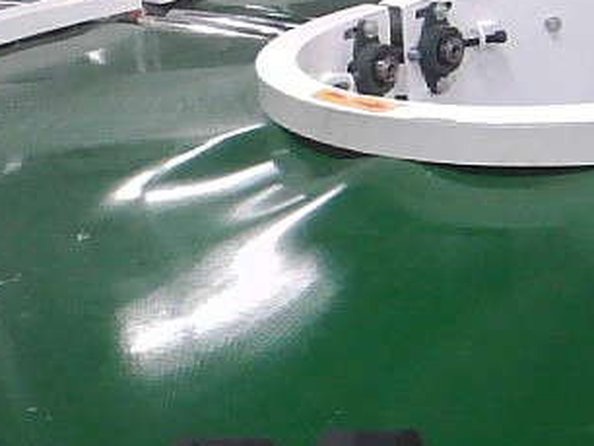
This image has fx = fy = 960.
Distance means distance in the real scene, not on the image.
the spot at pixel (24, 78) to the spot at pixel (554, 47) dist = 25 inches.
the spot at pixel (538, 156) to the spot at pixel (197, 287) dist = 10 inches.
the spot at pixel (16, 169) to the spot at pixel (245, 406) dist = 17 inches.
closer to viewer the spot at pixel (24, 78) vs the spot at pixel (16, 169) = The spot at pixel (16, 169).
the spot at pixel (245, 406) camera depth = 17 inches.
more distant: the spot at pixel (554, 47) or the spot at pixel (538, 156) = The spot at pixel (554, 47).
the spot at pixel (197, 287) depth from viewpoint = 21 inches.
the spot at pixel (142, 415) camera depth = 17 inches.
